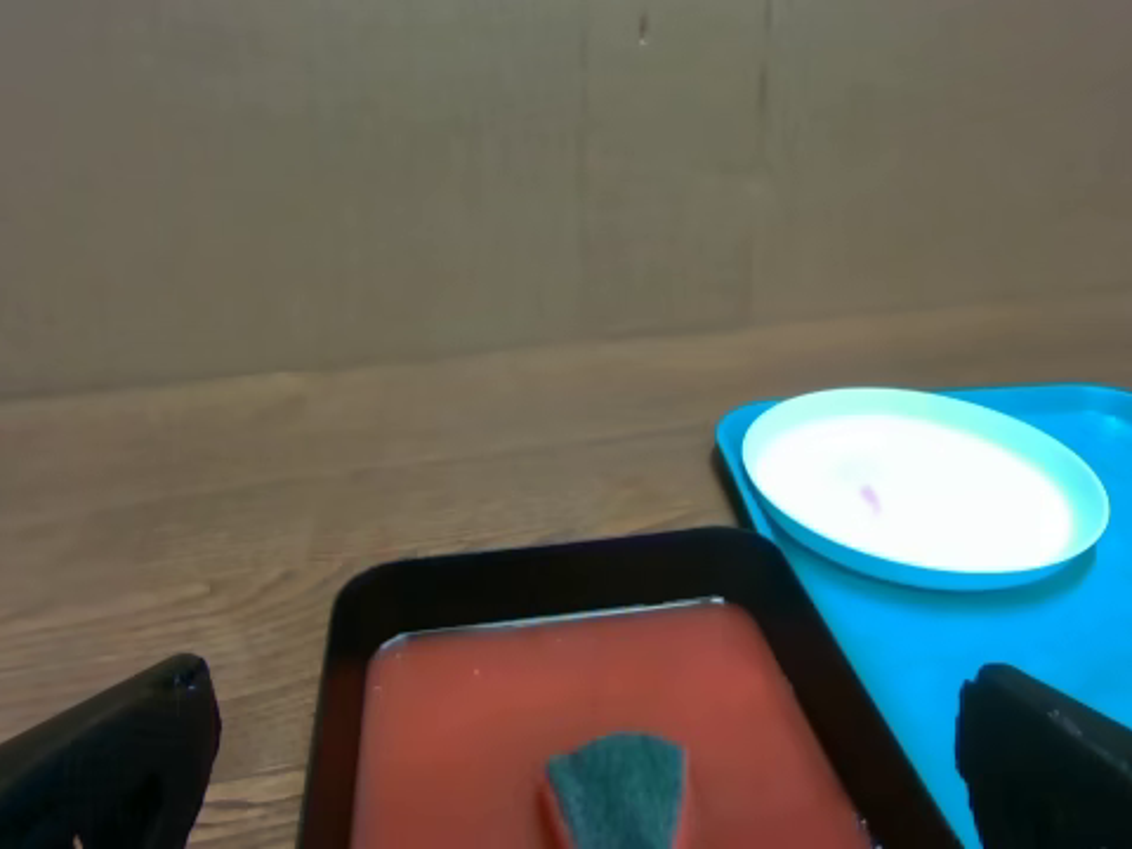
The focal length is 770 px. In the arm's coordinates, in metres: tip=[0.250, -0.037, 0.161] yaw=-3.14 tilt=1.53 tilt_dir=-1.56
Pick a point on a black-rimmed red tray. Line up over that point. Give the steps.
Black-rimmed red tray: pixel (517, 673)
Spot straight below the gripper: below the image
Gap right in the image ≈ -0.029 m
Gap up in the image ≈ 0.160 m
Image right, in the arm's axes = (cos(yaw), sin(yaw)) = (cos(-3.14), sin(-3.14)) = (-1.000, -0.002)
Image up, in the arm's axes = (-sin(yaw), cos(yaw)) = (0.002, -1.000)
Move = gap right × image right + gap up × image up = -0.029 × (-1.000, -0.002) + 0.160 × (0.002, -1.000) = (0.029, -0.160) m
Goal = tip + move = (0.250, -0.037) + (0.029, -0.160) = (0.279, -0.197) m
Distance to move = √(0.029² + (-0.160)²) = 0.163 m
Lined up already (within 0.02 m)? 0.163 ≥ 0.02, so no
